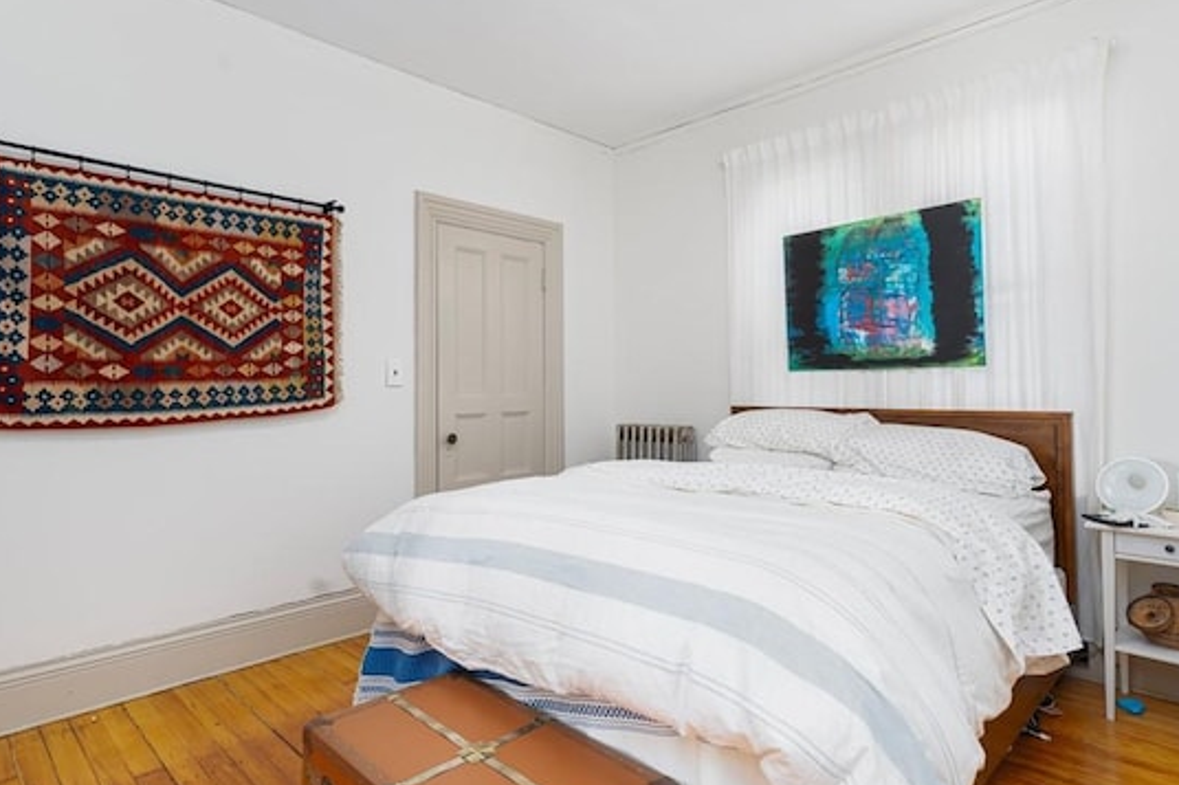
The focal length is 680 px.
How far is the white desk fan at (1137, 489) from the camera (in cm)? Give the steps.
Opposite edges: (1094, 489), (1170, 489)
Real size ≈ 26.5 cm
Size in pixels = 1170 - 1094 = 76 px
Distance = focal length × real size / size in pixels = 680 × 26.5 / 76 = 237.1 cm
